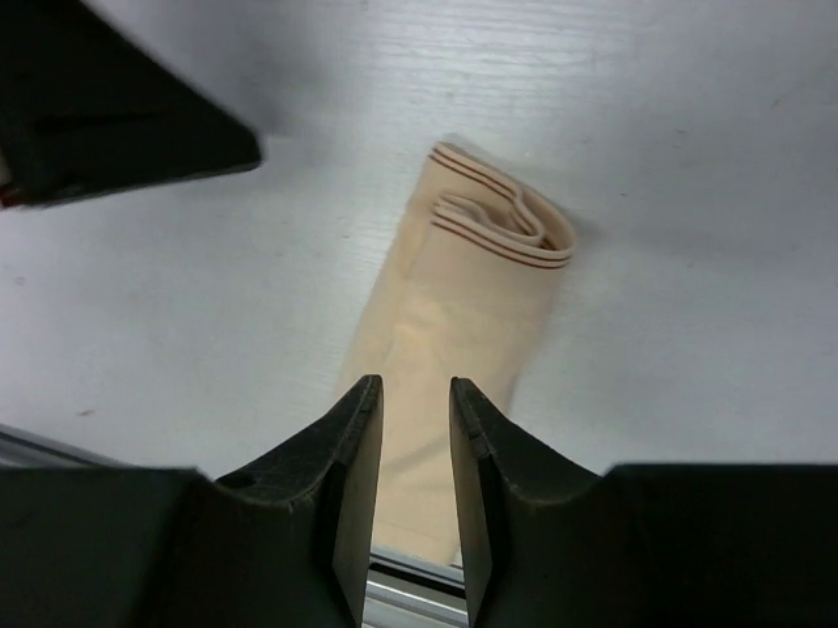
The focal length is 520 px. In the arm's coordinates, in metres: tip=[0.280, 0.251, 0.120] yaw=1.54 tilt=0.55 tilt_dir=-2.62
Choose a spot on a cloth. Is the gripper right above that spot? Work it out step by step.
Cloth: pixel (461, 300)
Spot straight below the gripper: (476, 268)
Offset right in the picture ≈ -0.006 m
Offset up in the picture ≈ -0.018 m
Picture right, in the arm's axes = (cos(yaw), sin(yaw)) = (cos(1.54), sin(1.54)) = (0.031, 1.000)
Picture up, in the arm's axes = (-sin(yaw), cos(yaw)) = (-1.000, 0.031)
Move = offset right × picture right + offset up × picture up = -0.006 × (0.031, 1.000) + (-0.018) × (-1.000, 0.031) = (0.018, -0.007) m
Goal = tip + move = (0.280, 0.251) + (0.018, -0.007) = (0.298, 0.244) m
Length of the move = √(0.018² + (-0.007)²) = 0.019 m
Lined up (within 0.02 m)? 0.019 < 0.02, so yes
